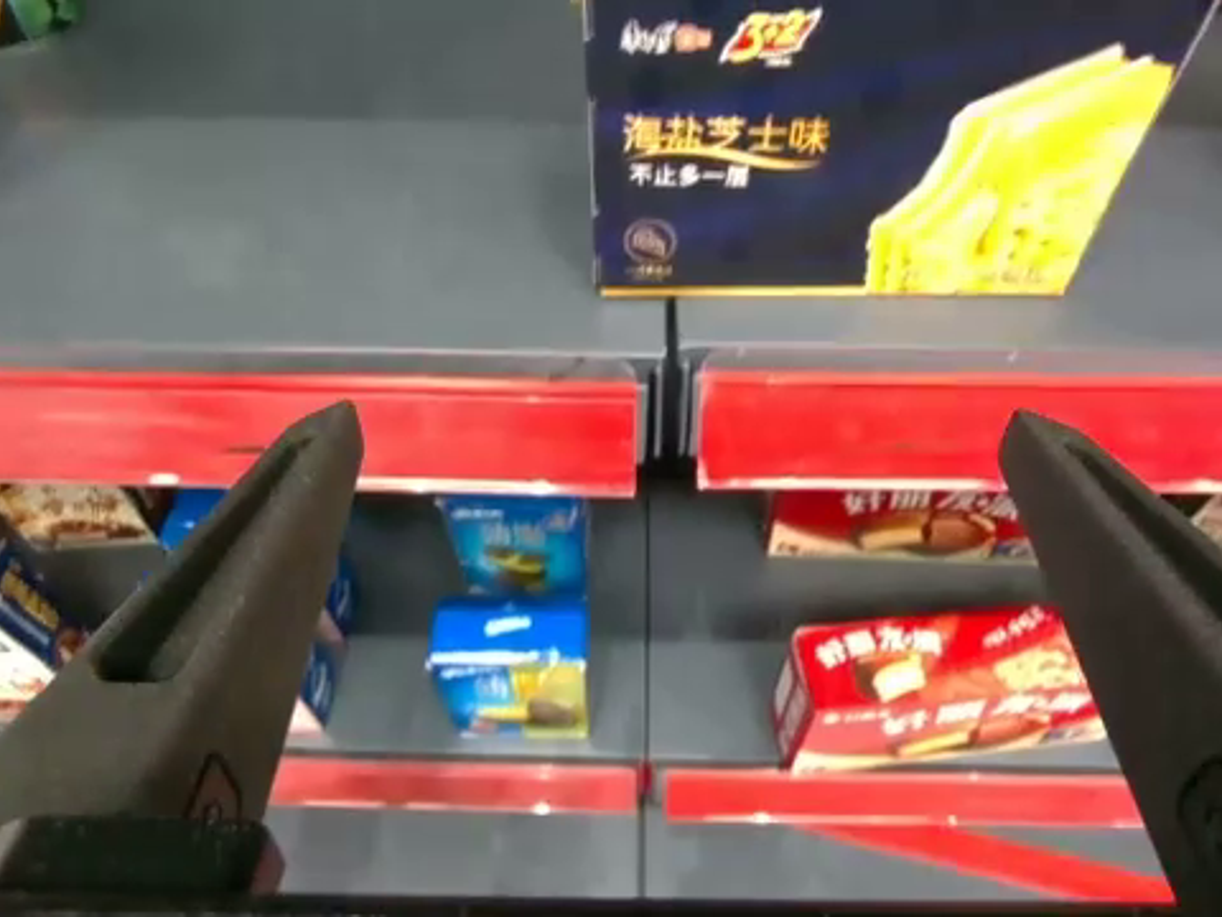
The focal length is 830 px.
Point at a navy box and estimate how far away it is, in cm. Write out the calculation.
Pixel: (887, 141)
Edge pixels: (589, 149), (1136, 149)
Apparent span = 1136 − 589 = 547 px
Physical span ≈ 15.5 cm
Depth = focal length × physical span / apparent span = 830 × 15.5 / 547 = 23.5 cm
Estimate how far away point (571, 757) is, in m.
0.60
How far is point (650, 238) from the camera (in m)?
0.26
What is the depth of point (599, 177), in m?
0.24
